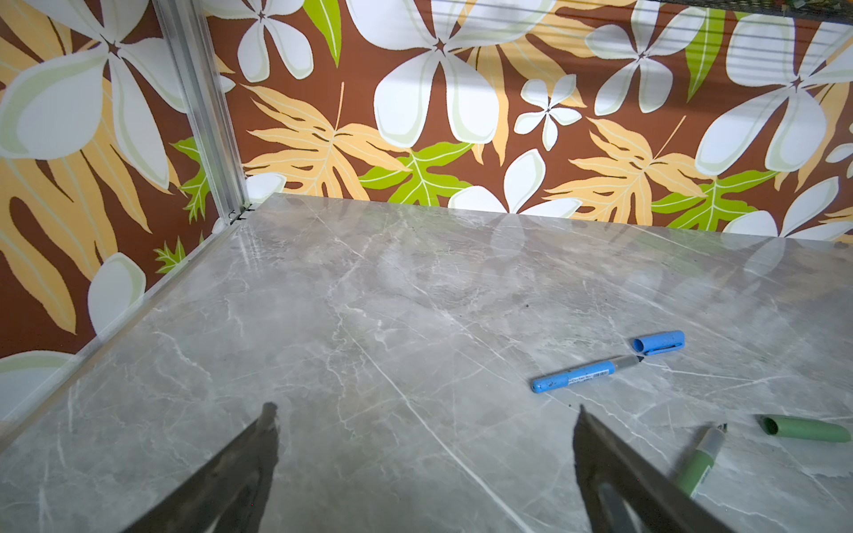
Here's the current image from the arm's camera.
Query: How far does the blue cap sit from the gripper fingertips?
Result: ~30.7 centimeters.
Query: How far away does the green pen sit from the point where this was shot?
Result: ~20.9 centimeters.
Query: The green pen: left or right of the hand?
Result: Right.
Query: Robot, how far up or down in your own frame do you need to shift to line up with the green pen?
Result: Down 12.3 centimeters.
